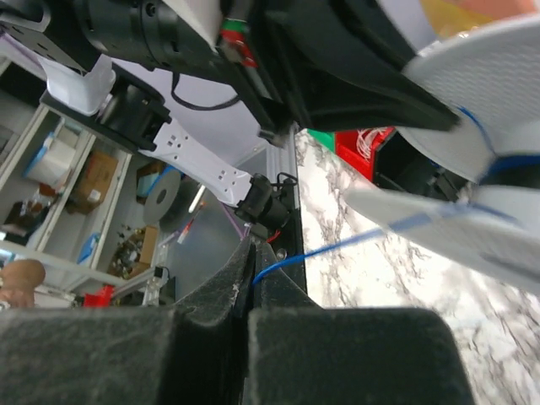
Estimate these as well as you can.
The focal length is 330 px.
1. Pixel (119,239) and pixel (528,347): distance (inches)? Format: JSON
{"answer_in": 99.7}
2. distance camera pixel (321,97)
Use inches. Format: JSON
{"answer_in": 6.9}
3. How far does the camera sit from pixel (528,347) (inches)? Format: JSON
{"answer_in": 14.0}
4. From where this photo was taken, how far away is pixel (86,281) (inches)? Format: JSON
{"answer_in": 83.2}
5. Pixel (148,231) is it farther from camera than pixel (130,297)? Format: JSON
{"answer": true}
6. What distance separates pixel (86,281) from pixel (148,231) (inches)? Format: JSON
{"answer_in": 19.8}
